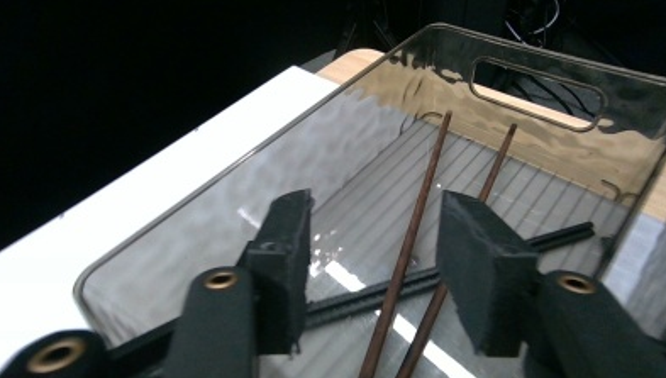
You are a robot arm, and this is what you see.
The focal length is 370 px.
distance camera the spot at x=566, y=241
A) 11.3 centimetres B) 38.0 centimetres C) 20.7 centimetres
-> C) 20.7 centimetres
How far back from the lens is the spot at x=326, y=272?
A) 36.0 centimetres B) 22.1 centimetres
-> B) 22.1 centimetres
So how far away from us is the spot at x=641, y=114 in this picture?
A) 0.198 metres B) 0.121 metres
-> A) 0.198 metres
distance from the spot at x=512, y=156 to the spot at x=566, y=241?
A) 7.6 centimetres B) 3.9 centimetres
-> A) 7.6 centimetres
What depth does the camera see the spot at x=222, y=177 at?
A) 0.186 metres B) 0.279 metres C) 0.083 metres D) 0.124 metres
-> A) 0.186 metres
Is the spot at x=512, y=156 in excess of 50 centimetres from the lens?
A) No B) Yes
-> A) No
